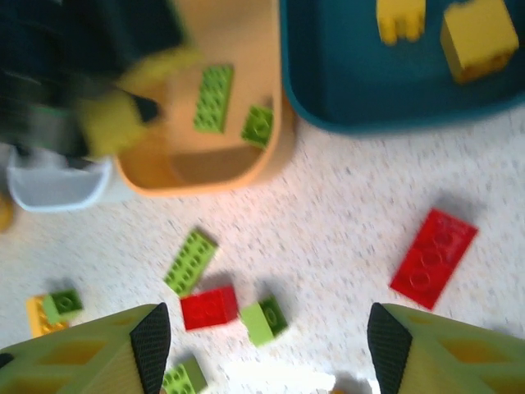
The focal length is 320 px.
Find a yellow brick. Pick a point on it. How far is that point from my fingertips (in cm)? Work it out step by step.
Where the fingertips would meet: at (268, 319), depth ≈ 9.3 cm
Yellow brick: at (399, 16), depth ≈ 22.5 cm
Forward = object depth − fingertip depth = 22.5 − 9.3 = 13.2 cm
Right of the fingertips ≈ 9.5 cm
Down from the fingertips ≈ -16.4 cm
Total distance = √(forward² + right² + down²) = √(13.2² + 9.5² + (-16.4)²) = 23.1 cm
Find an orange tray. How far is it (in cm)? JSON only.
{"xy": [179, 160], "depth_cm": 33.3}
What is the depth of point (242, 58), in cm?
31.1
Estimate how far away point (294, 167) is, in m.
0.285
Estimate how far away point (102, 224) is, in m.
0.382
